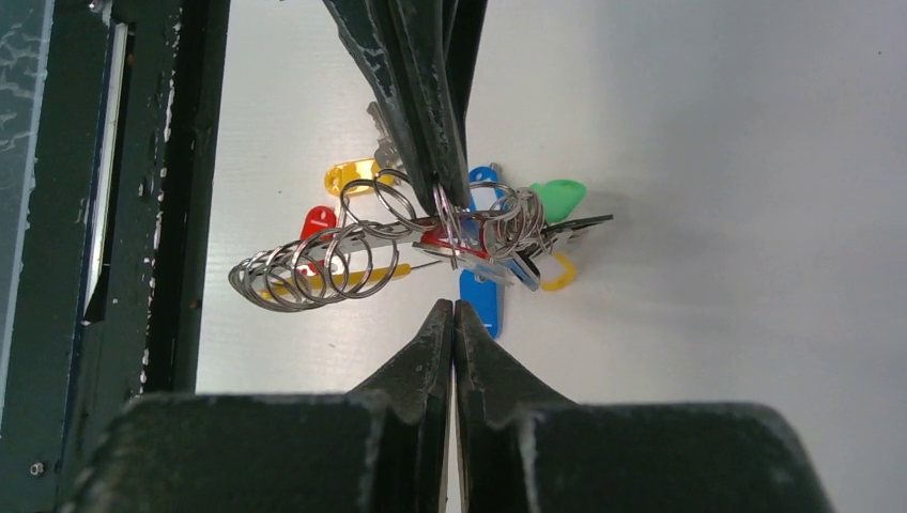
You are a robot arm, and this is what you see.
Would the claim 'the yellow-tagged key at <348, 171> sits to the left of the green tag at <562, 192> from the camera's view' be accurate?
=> yes
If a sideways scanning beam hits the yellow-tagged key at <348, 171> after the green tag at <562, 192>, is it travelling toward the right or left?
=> left
